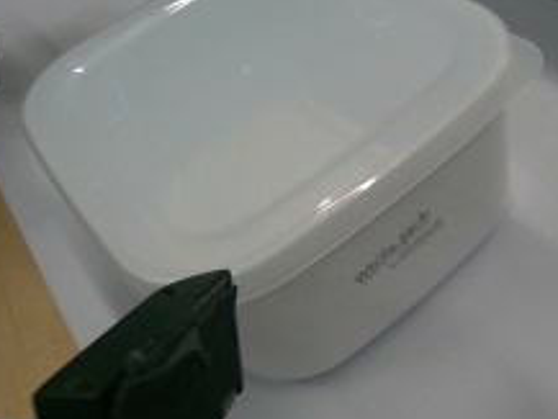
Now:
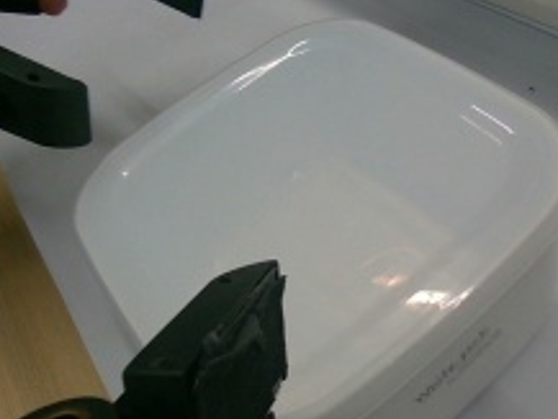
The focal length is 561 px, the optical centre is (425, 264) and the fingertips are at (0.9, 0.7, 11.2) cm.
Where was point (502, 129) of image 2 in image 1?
[440, 20]
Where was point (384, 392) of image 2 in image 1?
[317, 246]
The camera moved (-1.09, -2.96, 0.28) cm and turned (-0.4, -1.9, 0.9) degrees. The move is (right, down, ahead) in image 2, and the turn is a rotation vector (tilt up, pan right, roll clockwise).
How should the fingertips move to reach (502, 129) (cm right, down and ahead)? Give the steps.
Match in image 1: (440, 20)
Lens distortion: small
Corrected for the turn = (440, 20) rotated by (0.4, 1.9, -0.9) degrees = (455, 15)
Parallax in y = 15 − 129 = -114 px
Pixels from centre = 15 − 264 = -249 px
Depth = (focal length × move down − pixels from centre × move ahead) ÷ parallax = (561 × (-2.96) − (-249) × 0.28) ÷ (-114) = (-1660.56 − (-69.72)) ÷ (-114) = -1590.84 ÷ (-114) = 14.0 cm
Right of the camera = (x − centre x) × depth ÷ focal length = (502 − 425) × 14.0 ÷ 561 = 1.9 cm
Down from the camera = (y − centre y) × depth ÷ focal length = (129 − 264) × 14.0 ÷ 561 = -3.4 cm
Offset = (right, down, depth) − fingertips = (1.9, -3.4, 14.0) − (0.9, 0.7, 11.2) = (1.0, -4.1, 2.8) cm
Between the fingers? no
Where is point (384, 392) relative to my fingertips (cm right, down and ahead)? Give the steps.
Match in image 1: (317, 246)
Lens distortion: small
Corrected for the turn = (317, 246) rotated by (0.4, 1.9, -0.9) degrees = (336, 244)
Parallax in y = 244 − 392 = -148 px
Pixels from centre = 244 − 264 = -20 px
Depth = (focal length × move down − pixels from centre × move ahead) ÷ parallax = (561 × (-2.96) − (-20) × 0.28) ÷ (-148) = (-1660.56 − (-5.6)) ÷ (-148) = -1654.96 ÷ (-148) = 11.2 cm
Right of the camera = (x − centre x) × depth ÷ focal length = (384 − 425) × 11.2 ÷ 561 = -0.8 cm
Down from the camera = (y − centre y) × depth ÷ focal length = (392 − 264) × 11.2 ÷ 561 = 2.6 cm
Offset = (right, down, depth) − fingertips = (-0.8, 2.6, 11.2) − (0.9, 0.7, 11.2) = (-1.7, 1.9, 0.0) cm
Between the fingers? maybe
